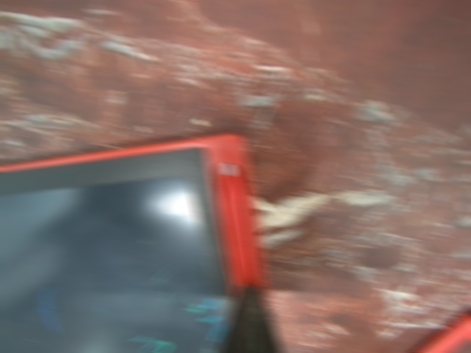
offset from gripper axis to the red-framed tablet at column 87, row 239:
left 75 millimeters and up 22 millimeters
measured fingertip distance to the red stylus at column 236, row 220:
36 millimeters
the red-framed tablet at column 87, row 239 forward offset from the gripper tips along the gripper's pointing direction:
10 millimeters
